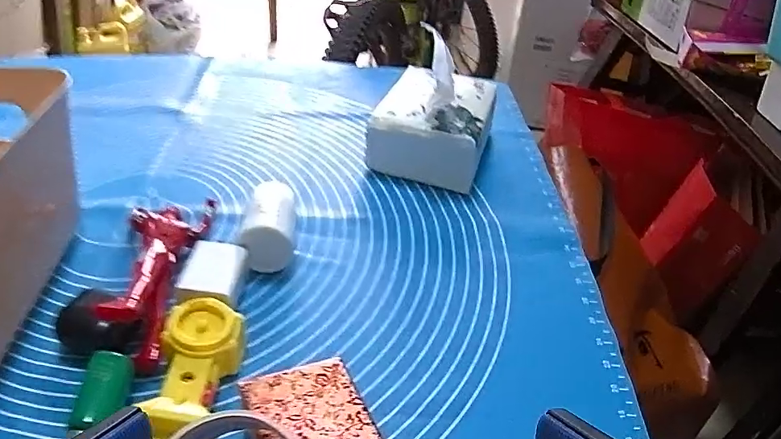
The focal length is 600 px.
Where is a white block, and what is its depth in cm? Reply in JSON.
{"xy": [209, 271], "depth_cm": 37.1}
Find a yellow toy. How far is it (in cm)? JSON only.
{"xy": [196, 355], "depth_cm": 32.1}
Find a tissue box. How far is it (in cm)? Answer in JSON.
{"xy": [431, 130], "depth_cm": 47.7}
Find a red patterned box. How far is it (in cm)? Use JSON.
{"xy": [312, 420], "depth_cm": 27.5}
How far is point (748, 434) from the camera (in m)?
0.761
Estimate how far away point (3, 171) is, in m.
0.290
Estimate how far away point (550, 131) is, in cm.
125.8
